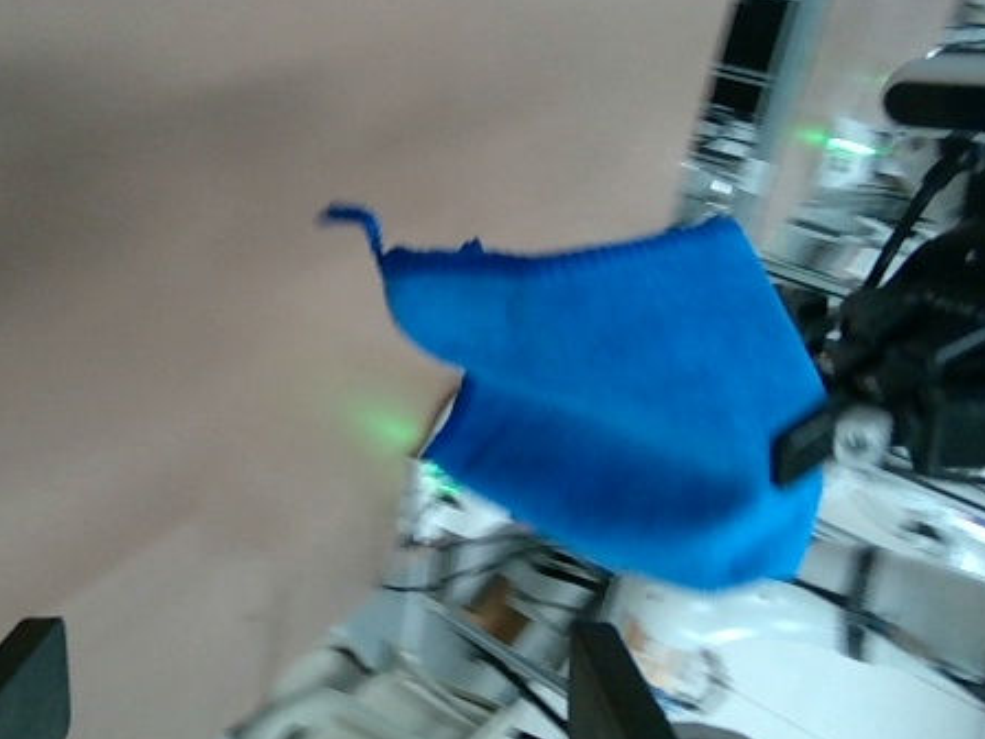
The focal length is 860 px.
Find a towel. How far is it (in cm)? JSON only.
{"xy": [607, 396], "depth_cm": 28.7}
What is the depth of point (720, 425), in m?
0.28
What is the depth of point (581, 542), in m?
0.30
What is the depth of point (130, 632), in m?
0.75
